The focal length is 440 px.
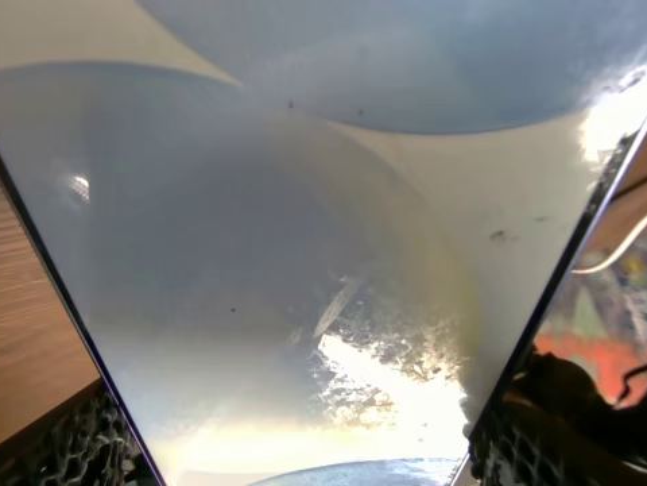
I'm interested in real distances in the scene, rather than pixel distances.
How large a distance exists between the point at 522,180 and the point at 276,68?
0.126 feet

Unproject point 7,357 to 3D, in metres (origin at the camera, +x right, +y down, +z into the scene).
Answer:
(-0.132, 0.047, 0.176)

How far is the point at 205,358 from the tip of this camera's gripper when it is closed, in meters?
0.03

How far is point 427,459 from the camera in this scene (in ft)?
0.31

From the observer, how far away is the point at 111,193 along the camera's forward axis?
0.06 metres

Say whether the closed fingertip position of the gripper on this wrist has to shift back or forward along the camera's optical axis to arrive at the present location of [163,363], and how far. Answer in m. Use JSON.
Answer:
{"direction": "back", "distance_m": 0.017}

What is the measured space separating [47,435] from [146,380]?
0.02m

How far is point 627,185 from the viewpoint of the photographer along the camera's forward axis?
38.3 centimetres

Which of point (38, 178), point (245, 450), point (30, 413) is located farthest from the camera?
point (30, 413)

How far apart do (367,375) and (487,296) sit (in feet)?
0.09

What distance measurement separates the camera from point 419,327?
0.08 meters

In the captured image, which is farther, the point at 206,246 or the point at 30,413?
the point at 30,413

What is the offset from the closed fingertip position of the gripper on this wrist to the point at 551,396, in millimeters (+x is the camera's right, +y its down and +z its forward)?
(224, 113, 332)

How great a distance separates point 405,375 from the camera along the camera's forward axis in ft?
0.27

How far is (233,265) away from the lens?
68mm

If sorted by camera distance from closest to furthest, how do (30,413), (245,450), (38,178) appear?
(38,178), (245,450), (30,413)

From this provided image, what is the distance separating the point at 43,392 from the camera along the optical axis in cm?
22.4

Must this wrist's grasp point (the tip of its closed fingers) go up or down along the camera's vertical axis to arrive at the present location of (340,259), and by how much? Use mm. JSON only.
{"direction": "up", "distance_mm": 31}

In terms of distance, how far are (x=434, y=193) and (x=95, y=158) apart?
0.156 feet

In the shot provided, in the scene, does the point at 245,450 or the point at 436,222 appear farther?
the point at 245,450

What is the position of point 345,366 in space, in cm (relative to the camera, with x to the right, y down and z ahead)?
(0.4, 2.2, 8.0)

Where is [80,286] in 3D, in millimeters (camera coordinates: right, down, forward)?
(-39, 7, 69)

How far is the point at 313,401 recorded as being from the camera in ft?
0.28

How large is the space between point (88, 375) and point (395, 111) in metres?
0.24

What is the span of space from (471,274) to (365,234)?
0.063 ft

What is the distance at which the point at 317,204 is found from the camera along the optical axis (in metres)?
0.06

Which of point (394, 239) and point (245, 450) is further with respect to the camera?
point (245, 450)
